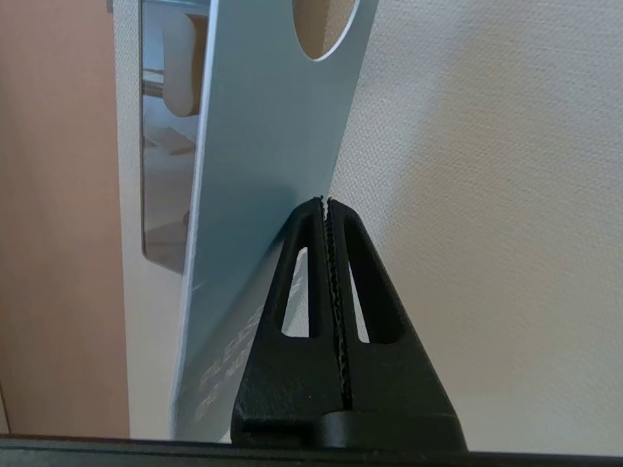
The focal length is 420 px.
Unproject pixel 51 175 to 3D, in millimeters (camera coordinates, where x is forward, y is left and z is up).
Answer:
(337, 219, 49)

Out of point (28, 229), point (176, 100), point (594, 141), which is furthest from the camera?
point (28, 229)

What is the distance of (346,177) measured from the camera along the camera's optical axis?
0.151 metres

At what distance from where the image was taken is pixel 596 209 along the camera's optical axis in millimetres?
121

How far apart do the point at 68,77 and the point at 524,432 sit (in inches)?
13.36

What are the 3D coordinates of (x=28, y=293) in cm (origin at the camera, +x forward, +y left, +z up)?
(42.1, 30.0, -6.4)

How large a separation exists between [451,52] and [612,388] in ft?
0.376

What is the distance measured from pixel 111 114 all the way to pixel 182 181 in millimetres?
153

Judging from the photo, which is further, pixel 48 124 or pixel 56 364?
pixel 56 364

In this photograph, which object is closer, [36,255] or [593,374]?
[593,374]

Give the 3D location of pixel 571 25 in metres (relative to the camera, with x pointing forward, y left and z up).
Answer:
(0.110, -0.066, 0.053)

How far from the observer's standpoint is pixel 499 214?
0.133m

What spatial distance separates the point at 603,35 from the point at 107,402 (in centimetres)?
46.9

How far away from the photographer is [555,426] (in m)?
0.148

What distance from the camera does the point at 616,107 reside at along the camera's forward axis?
0.112 m

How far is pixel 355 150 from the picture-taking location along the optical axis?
146mm

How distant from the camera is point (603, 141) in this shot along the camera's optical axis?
115 millimetres

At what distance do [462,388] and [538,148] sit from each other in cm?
9.0

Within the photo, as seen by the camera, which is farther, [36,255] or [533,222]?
[36,255]

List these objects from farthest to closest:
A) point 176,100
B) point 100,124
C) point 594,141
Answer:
point 100,124, point 176,100, point 594,141

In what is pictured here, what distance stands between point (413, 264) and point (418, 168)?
0.035m

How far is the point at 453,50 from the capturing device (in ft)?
0.404

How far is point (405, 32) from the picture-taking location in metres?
0.127
